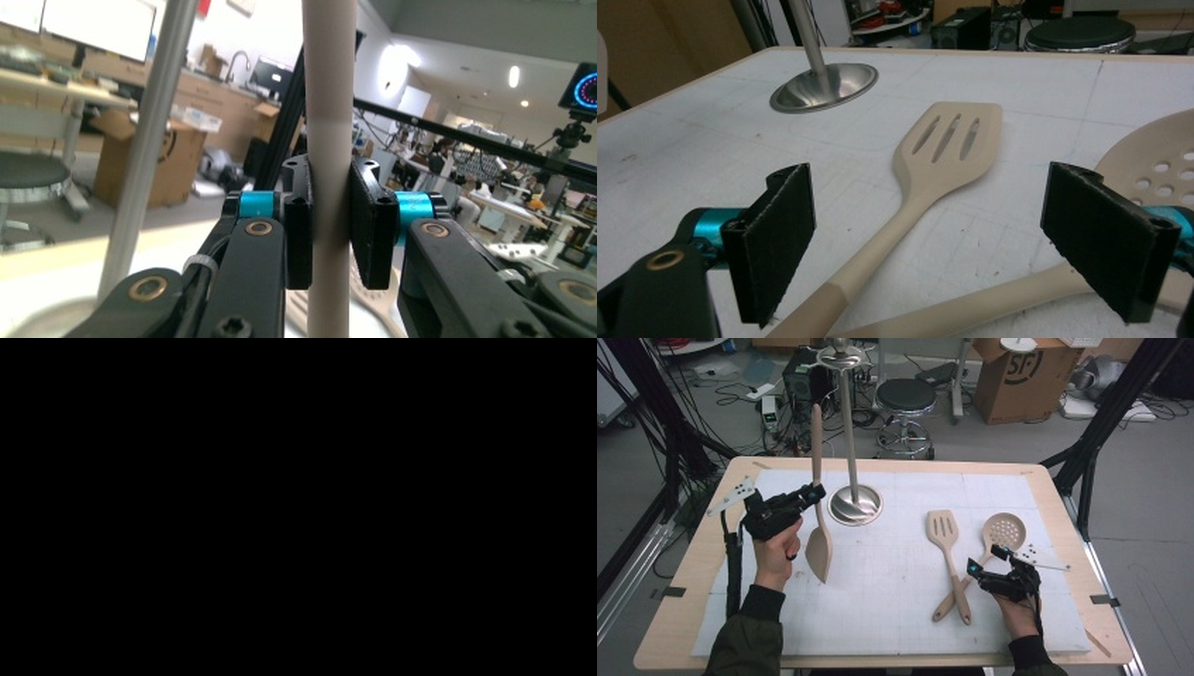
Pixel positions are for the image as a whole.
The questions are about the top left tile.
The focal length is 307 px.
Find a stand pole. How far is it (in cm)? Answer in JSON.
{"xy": [151, 134], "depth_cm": 21.4}
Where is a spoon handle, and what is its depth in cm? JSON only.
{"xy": [327, 160], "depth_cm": 9.5}
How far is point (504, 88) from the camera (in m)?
5.38
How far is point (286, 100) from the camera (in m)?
1.45
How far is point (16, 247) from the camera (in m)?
1.09
